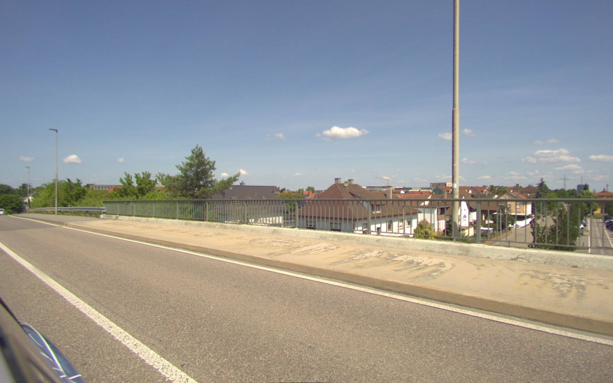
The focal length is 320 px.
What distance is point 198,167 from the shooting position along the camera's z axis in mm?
20971

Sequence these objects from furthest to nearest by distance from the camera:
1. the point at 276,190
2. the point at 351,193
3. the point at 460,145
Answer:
the point at 276,190 > the point at 351,193 > the point at 460,145

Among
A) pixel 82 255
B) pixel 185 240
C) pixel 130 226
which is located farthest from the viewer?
pixel 130 226

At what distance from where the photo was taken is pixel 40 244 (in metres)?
10.5

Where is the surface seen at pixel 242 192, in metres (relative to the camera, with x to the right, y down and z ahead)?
(-9.55, 0.31, 51.24)

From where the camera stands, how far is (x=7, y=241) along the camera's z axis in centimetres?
1151

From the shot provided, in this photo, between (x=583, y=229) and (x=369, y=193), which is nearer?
(x=583, y=229)

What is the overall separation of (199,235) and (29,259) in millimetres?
4447

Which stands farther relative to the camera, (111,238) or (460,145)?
(111,238)

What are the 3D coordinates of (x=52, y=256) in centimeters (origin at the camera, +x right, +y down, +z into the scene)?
(-640, 165, 819)

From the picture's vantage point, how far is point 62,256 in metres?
8.16

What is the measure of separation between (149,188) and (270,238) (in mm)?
28520

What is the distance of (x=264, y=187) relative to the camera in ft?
187

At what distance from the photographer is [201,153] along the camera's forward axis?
781 inches

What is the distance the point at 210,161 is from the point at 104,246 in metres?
11.7

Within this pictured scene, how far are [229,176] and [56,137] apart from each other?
67.7 feet

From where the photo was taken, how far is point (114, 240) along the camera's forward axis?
11.1 meters

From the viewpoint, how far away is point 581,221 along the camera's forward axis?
17.5ft

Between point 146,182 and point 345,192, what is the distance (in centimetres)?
2272

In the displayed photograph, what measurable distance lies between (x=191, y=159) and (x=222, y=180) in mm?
3295

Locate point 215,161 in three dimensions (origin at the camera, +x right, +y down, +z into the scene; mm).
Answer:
(-5816, -1905, 21322)

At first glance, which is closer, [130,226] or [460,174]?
[460,174]

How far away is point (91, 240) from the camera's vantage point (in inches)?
442
